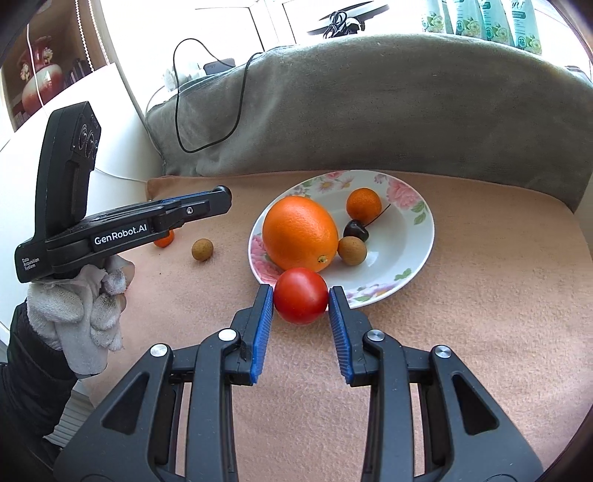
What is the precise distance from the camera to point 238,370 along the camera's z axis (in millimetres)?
62

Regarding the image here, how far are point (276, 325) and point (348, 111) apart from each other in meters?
0.23

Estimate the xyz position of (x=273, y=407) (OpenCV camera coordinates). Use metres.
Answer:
(-0.018, 0.128, 0.132)

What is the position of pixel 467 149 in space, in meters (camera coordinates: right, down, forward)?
(0.195, -0.097, 0.196)

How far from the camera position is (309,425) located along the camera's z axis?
117 mm

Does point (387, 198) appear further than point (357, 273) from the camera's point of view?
Yes

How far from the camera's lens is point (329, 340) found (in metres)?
0.17

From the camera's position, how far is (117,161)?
0.39 m

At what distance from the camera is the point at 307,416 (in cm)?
12.3

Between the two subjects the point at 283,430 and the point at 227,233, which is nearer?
the point at 283,430

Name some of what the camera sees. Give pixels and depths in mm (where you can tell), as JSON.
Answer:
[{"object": "small orange fruit", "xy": [165, 239]}, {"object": "tomato", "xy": [301, 295], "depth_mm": 109}, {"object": "mandarin", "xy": [363, 204], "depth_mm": 218}, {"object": "white knit glove", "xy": [78, 312]}, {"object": "matte brown round fruit", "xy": [352, 250], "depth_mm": 193}, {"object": "plate", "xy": [419, 241], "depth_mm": 175}]

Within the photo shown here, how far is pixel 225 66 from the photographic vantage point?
1.042ft

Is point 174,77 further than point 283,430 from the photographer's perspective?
Yes

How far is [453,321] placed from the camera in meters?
0.14

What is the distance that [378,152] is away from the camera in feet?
0.83

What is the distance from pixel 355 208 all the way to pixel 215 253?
0.18 metres

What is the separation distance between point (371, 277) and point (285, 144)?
0.20 m

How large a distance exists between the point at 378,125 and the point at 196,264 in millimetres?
280
